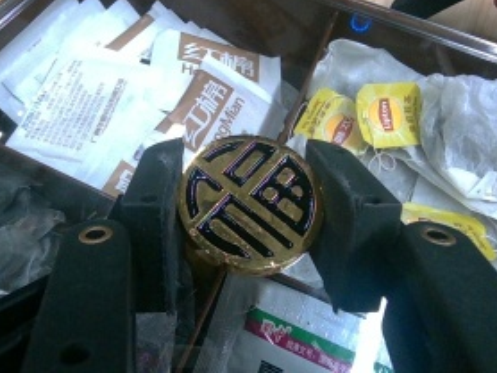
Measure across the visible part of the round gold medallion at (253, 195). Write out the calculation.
True size ≈ 3.0 cm
Opposite edges: (221, 261), (279, 144)
Size in pixels = √((279 − 221)² + (261 − 144)²) = 131 px
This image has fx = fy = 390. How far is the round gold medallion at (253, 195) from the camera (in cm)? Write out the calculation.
Distance = focal length × true size / size in pixels = 390 × 3.0 / 131 = 8.9 cm
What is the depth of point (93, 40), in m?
0.191
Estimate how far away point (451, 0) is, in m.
0.241
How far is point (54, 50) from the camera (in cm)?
18.3
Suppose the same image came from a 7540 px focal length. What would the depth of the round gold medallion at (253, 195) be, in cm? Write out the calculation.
Distance = focal length × true size / size in pixels = 7540 × 3.0 / 131 = 172.7 cm
